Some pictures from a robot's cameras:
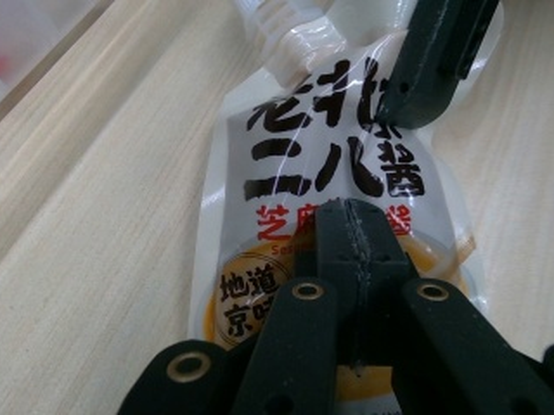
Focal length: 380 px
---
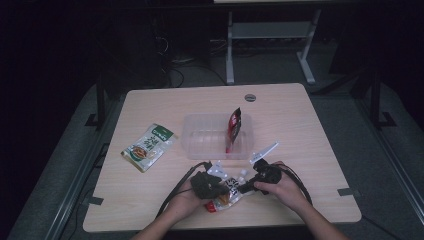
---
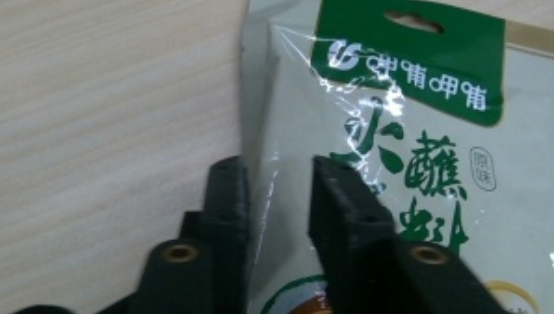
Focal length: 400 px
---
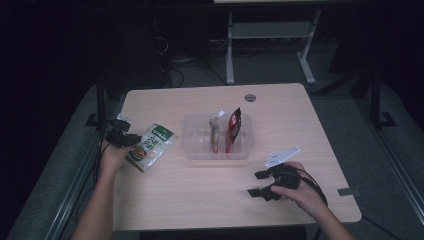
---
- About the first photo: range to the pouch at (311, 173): 86 mm.
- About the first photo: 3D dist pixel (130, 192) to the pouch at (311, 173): 67 mm.
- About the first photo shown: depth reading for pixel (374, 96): 88 mm.
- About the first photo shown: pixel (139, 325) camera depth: 112 mm.
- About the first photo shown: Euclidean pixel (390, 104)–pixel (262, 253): 46 mm.
